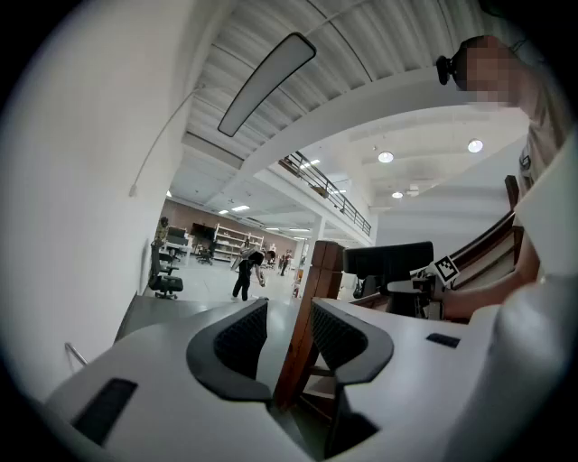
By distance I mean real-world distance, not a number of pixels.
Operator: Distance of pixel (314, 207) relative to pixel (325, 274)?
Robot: about 3.04 m
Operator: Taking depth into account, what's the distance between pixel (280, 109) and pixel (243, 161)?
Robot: about 1.37 m
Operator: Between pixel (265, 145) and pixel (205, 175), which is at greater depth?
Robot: pixel (205, 175)
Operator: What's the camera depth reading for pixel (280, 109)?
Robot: about 1.16 m
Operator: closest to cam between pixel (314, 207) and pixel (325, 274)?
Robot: pixel (325, 274)
